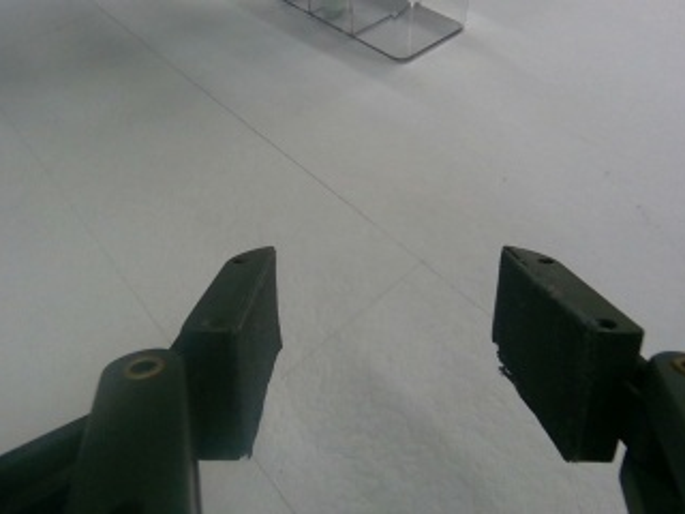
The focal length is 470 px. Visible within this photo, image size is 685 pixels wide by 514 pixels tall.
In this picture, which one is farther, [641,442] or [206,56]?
[206,56]

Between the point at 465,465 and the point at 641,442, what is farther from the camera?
the point at 465,465

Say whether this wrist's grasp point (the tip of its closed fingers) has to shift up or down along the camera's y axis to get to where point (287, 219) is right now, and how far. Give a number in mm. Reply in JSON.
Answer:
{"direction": "up", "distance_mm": 23}

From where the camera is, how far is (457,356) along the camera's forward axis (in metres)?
0.16

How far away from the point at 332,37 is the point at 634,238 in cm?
20.6

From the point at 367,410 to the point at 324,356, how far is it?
24mm

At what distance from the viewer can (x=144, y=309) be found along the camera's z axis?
0.18 meters

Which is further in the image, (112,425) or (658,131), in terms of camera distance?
(658,131)

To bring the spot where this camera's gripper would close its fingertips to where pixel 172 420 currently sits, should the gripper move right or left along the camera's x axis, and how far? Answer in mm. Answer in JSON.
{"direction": "left", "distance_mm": 31}

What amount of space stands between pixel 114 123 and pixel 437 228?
0.18 m

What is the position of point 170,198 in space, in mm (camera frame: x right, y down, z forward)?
(-79, -27, 213)

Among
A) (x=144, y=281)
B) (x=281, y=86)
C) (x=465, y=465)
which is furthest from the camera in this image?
(x=281, y=86)

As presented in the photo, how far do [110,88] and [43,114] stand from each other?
0.04 meters

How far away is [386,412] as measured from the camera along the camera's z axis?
151 millimetres

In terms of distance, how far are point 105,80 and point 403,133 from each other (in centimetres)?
18.1

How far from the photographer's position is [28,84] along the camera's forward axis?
0.28 meters

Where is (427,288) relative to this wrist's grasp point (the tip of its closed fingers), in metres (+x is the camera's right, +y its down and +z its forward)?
(0.023, 0.005, 0.065)

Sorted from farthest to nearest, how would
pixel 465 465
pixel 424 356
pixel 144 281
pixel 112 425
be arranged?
pixel 144 281 → pixel 424 356 → pixel 465 465 → pixel 112 425

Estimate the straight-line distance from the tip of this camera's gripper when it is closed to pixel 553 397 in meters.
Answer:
0.05

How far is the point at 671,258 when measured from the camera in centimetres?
18.0

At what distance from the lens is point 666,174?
206mm

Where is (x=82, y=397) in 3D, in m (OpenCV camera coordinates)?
(-0.089, 0.048, 0.159)

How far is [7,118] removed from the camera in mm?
257

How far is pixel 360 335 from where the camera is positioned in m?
0.17

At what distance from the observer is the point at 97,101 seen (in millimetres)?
262

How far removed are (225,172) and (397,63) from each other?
122mm

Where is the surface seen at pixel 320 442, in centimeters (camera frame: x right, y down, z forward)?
(-0.7, 5.8, 14.6)
